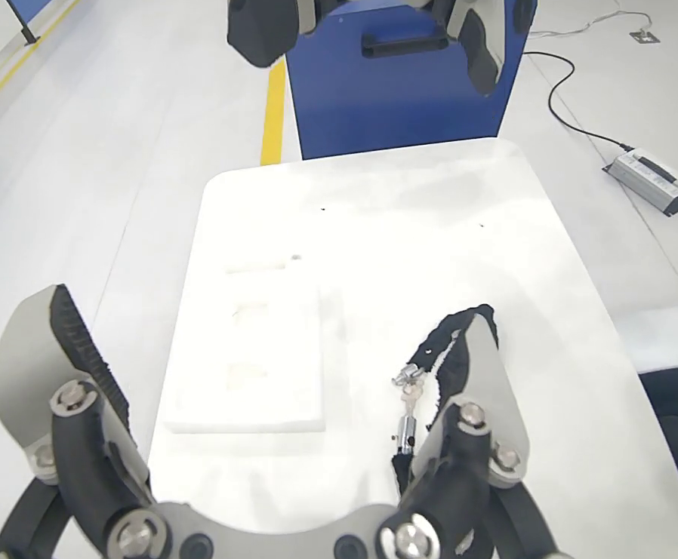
Q1. Need the closer of the point at column 401, row 179 and the point at column 146, row 348 to the camera.
A1. the point at column 401, row 179

Q2. does the camera sit more than 80 cm from the point at column 270, row 512
True or false?
A2. false

Q3. For this image, is the camera closer to the point at column 410, row 175 or not, when compared with the point at column 155, row 308? True or false?
A3. true

Q4. Measure the straight-line distance from the point at column 401, row 179 to the point at column 155, row 308.
A4. 99.4 cm

Q5. How do the point at column 258, row 308 and the point at column 8, row 535 compare, which is closer to the camera?
A5. the point at column 8, row 535

Q6. Tell me the distance between the point at column 270, row 512 and the point at column 8, row 535.
A6. 38.4 cm

